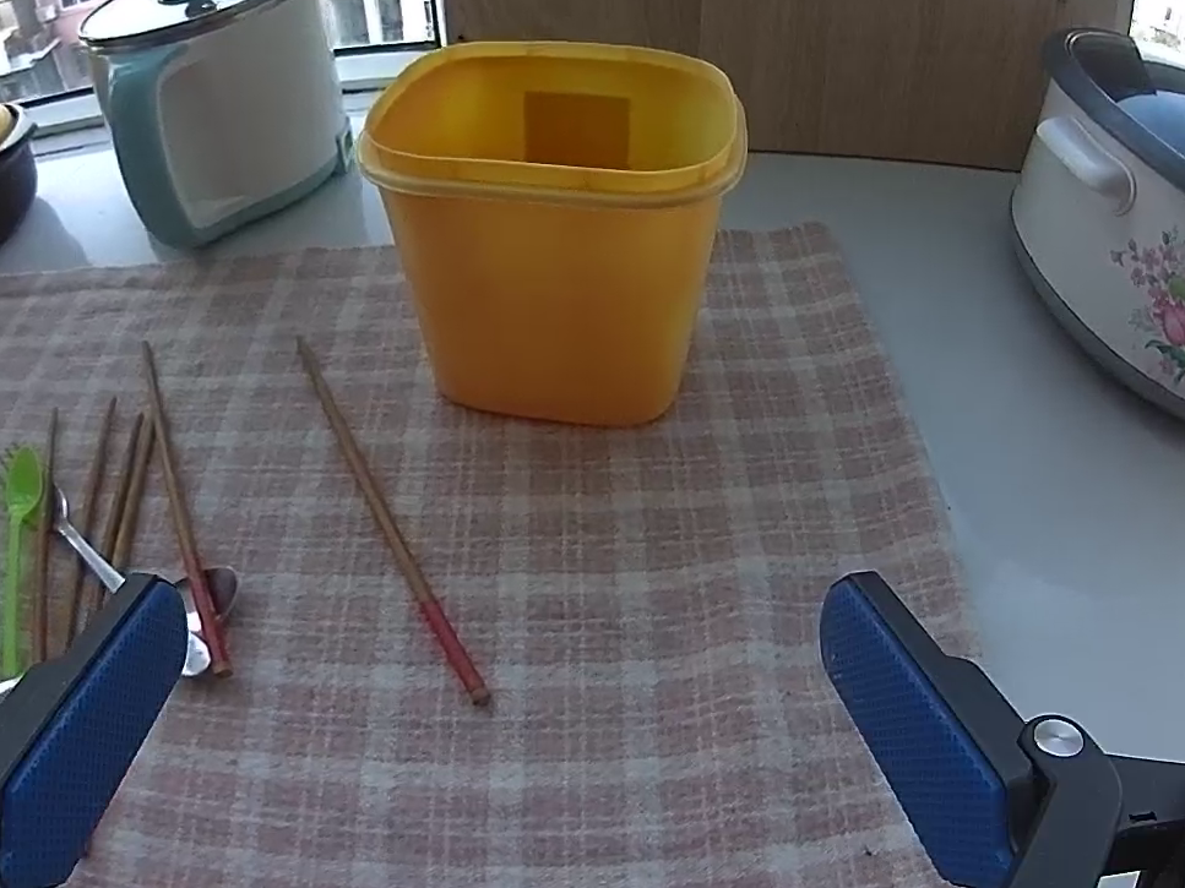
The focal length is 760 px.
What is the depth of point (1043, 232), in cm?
35.7
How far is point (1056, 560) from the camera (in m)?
0.269
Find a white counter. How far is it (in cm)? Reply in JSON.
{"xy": [1132, 562], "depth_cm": 26.0}
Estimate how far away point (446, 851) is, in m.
0.216
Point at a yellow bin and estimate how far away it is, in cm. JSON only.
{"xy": [555, 230], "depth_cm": 25.7}
